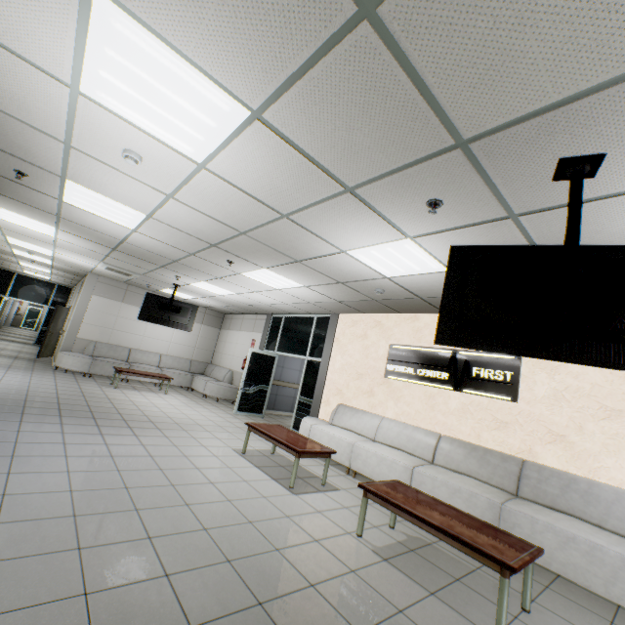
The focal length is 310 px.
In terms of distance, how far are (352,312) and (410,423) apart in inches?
114

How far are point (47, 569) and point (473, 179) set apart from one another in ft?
13.3

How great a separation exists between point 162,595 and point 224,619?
450mm

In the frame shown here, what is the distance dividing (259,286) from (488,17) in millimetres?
6221

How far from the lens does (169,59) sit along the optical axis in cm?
191

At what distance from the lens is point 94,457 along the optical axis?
401cm

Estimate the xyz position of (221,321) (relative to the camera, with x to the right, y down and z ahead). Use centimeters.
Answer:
(-397, 40, 1359)

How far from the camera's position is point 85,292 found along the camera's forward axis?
1047 cm

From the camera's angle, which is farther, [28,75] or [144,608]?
[28,75]

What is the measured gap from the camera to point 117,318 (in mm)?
11094

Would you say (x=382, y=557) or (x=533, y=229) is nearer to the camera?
(x=533, y=229)

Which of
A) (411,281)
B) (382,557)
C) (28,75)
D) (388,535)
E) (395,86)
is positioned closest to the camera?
(395,86)

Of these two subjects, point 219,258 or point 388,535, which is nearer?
point 388,535

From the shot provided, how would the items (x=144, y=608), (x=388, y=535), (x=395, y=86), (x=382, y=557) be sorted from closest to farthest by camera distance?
1. (x=395, y=86)
2. (x=144, y=608)
3. (x=382, y=557)
4. (x=388, y=535)

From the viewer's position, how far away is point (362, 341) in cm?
743

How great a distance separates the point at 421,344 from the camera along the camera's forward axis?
6.29 m

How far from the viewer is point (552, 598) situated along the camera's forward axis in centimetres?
311

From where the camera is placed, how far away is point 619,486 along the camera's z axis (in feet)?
12.5

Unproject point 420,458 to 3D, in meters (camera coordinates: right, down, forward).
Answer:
(1.87, 2.53, 5.42)

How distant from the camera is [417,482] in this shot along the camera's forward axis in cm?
467

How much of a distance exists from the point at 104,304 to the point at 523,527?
12.4 m

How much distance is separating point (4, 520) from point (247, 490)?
233cm

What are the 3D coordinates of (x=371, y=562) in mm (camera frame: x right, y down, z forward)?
(571, 2420, 3020)
